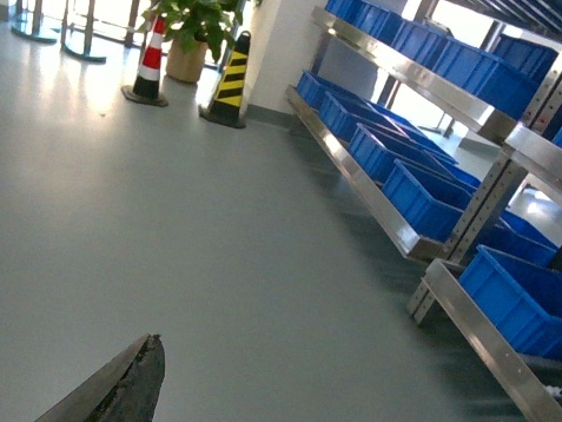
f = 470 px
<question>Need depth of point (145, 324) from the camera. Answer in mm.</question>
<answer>Estimated at 1527 mm.</answer>
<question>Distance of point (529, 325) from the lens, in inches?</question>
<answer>About 54.8 in.</answer>
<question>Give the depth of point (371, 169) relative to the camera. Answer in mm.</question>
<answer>It's about 2328 mm away.</answer>
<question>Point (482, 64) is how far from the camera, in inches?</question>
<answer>I'd say 68.5 in.</answer>
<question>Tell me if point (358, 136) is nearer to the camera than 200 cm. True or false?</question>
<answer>false</answer>
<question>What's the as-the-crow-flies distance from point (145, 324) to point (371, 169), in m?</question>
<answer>The distance is about 1.330 m.</answer>
